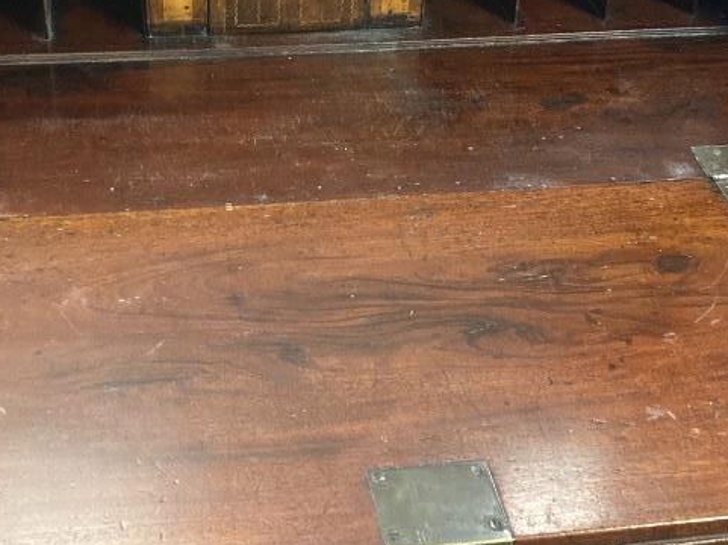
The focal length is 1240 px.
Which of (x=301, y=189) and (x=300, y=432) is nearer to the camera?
(x=300, y=432)

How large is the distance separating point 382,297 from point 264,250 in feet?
0.44

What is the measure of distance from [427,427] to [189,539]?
23 cm

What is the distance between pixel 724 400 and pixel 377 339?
0.31 m

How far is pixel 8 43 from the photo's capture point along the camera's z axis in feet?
4.85

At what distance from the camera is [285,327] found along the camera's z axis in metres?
1.14

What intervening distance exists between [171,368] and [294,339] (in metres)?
0.12

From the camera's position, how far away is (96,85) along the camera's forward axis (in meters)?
1.44

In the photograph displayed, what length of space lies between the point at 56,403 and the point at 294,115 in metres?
0.52

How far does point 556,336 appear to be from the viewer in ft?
3.79

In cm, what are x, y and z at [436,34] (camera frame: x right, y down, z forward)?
(9, -30, 158)

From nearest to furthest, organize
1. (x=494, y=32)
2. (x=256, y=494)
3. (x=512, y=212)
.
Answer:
(x=256, y=494)
(x=512, y=212)
(x=494, y=32)

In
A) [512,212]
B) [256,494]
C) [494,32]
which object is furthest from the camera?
[494,32]

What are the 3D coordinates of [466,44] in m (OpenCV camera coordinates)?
(0.13, -0.29, 1.58)

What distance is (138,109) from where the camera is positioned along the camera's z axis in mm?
1408

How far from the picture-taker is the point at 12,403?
1.03m

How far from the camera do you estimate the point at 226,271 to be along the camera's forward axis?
119 cm

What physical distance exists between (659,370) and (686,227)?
0.23 metres

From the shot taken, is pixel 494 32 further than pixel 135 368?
Yes

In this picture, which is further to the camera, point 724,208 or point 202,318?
point 724,208

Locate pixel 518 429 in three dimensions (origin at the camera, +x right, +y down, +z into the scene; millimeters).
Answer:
(131, 134, 1063)

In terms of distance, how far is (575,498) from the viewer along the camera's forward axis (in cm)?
101

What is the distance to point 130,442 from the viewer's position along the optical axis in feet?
3.32
